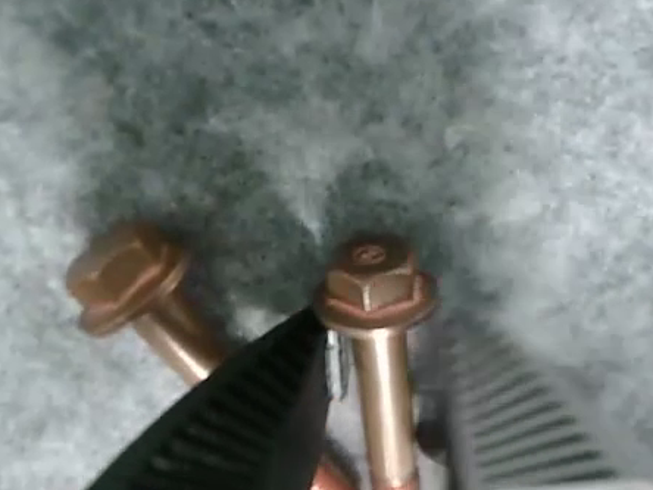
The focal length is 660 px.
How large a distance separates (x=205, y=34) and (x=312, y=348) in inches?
2.06

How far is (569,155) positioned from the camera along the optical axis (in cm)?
10.6

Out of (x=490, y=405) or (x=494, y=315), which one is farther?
(x=494, y=315)

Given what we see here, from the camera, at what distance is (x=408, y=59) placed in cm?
10.0

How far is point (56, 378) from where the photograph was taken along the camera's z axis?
0.403 ft

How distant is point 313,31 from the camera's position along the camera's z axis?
9.8cm

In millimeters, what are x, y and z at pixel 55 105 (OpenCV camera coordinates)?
(-41, -21, 103)

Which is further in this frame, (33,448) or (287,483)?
(33,448)

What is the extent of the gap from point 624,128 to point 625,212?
15 millimetres

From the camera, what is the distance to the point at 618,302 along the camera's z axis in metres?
0.118

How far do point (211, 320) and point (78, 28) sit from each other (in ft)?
0.169

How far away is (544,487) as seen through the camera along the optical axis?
3.09 inches

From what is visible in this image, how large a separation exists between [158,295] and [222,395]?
18 mm

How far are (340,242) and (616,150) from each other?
4.8 centimetres

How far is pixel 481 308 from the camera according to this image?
0.118 m

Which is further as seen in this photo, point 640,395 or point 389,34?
point 640,395

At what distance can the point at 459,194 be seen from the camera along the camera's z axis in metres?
0.109

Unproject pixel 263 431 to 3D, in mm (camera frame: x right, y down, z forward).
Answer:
(-9, 27, 97)

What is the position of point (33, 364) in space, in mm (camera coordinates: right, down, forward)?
(-51, 21, 121)

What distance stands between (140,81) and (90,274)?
30mm

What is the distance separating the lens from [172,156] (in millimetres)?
107
